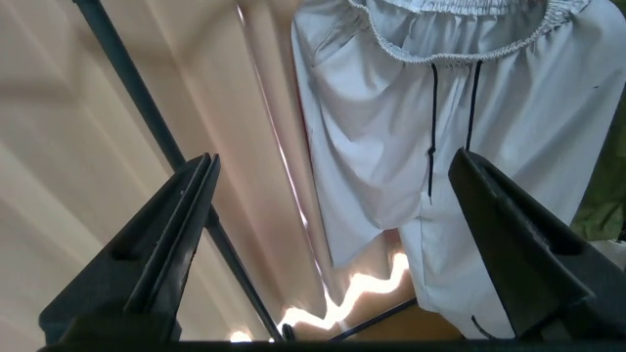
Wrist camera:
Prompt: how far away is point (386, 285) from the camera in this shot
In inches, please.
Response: about 43.7 inches

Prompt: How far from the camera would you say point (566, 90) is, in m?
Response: about 0.317 metres

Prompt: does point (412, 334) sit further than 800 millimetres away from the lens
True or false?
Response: true

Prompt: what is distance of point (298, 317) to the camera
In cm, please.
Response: about 108.7 centimetres

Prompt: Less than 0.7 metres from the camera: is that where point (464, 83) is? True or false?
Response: true

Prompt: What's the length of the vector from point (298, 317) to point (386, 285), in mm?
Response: about 324 millimetres

